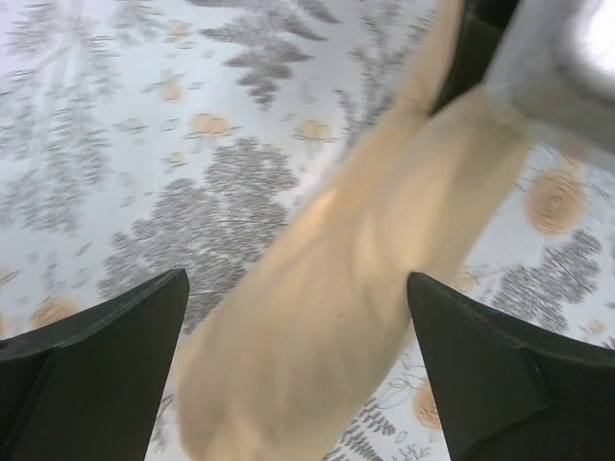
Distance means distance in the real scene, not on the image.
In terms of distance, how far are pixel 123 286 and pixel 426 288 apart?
16.7 cm

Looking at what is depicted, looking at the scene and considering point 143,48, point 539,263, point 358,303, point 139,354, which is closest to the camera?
point 139,354

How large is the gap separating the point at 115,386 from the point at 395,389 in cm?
19.2

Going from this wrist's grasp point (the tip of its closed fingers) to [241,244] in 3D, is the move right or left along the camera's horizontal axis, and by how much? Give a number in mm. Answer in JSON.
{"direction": "left", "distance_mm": 32}

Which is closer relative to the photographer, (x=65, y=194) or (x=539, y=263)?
(x=65, y=194)

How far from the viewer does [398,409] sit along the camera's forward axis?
242 mm

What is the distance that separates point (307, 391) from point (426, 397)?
0.120m

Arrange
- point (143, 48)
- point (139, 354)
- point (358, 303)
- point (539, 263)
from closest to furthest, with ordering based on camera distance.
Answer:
point (139, 354)
point (358, 303)
point (143, 48)
point (539, 263)

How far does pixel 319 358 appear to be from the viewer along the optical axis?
161mm

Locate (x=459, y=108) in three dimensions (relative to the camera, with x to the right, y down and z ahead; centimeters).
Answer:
(6.8, -5.4, 15.9)

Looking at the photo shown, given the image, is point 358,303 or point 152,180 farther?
point 152,180

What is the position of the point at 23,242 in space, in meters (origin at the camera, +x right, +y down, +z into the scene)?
(-0.151, 0.005, 0.204)

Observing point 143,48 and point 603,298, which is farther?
point 603,298

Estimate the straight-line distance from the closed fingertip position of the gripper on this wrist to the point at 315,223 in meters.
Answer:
0.054

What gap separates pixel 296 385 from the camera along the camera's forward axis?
16.2 cm

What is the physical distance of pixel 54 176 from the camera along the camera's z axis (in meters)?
0.202

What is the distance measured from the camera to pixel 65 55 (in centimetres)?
19.7

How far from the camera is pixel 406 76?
0.712 feet

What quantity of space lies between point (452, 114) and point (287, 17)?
0.111 meters

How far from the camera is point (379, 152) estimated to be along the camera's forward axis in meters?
0.200

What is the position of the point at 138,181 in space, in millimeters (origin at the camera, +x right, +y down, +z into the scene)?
(-89, -29, 208)

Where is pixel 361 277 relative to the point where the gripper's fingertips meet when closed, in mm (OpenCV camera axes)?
(27, 0, 9)

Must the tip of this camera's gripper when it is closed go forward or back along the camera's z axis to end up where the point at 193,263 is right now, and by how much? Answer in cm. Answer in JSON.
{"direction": "forward", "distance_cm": 6.7}

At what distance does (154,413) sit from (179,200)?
122 mm

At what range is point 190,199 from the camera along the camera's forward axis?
21.2cm

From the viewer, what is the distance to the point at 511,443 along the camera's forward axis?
7.8 centimetres

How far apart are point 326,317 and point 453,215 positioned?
0.068 m
